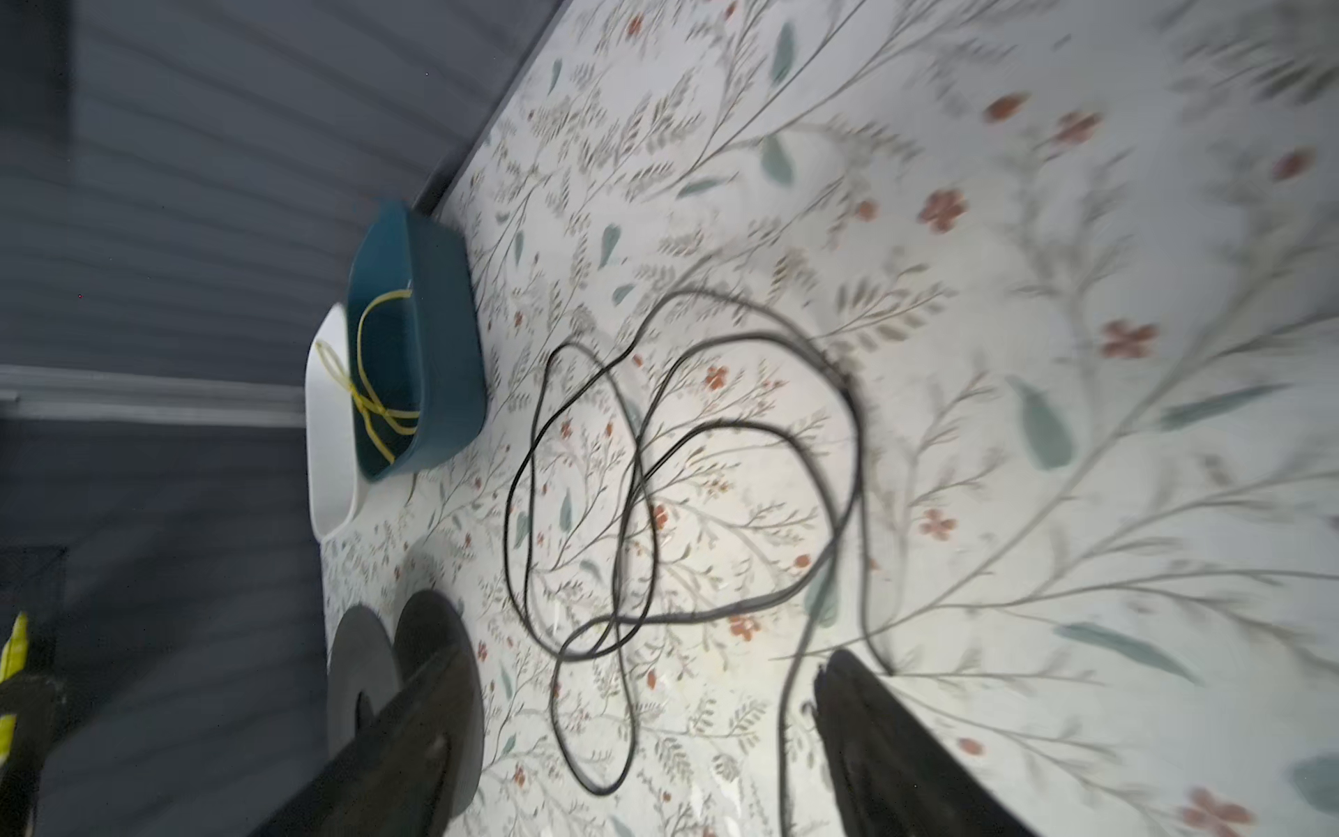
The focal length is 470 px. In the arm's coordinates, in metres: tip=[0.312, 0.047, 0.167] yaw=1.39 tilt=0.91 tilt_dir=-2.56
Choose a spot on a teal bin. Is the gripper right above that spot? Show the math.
Teal bin: pixel (420, 333)
Going straight down, the gripper lands at: (873, 564)
Gap right in the picture: about -0.322 m
Gap up in the picture: about 0.151 m
Picture right, in the arm's axes = (cos(yaw), sin(yaw)) = (cos(1.39), sin(1.39)) = (0.180, 0.984)
Picture up, in the arm's axes = (-sin(yaw), cos(yaw)) = (-0.984, 0.180)
Move = gap right * picture right + gap up * picture up = -0.322 * (0.180, 0.984) + 0.151 * (-0.984, 0.180) = (-0.207, -0.290) m
Target = tip + move = (0.312, 0.047) + (-0.207, -0.290) = (0.105, -0.243) m
Length of the move = sqrt((-0.207)^2 + (-0.290)^2) = 0.356 m
Lined up (within 0.02 m)? 0.356 >= 0.02, so no
